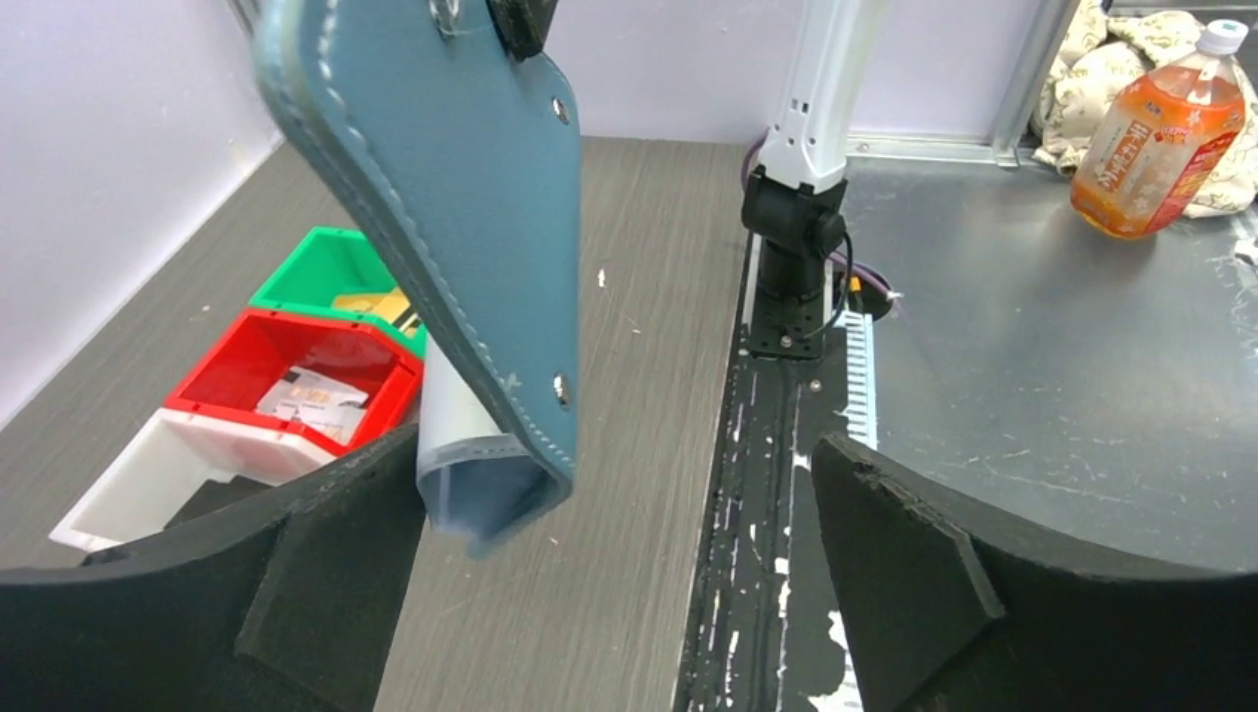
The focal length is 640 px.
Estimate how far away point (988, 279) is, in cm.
66.5
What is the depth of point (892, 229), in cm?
72.7
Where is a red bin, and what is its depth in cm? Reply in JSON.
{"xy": [245, 347], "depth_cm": 60.6}
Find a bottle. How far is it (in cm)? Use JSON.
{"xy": [1157, 126], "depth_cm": 60.1}
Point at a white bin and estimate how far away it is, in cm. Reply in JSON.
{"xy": [140, 482], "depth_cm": 52.0}
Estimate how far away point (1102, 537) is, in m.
0.48
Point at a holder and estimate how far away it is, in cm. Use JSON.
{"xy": [444, 206], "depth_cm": 8.0}
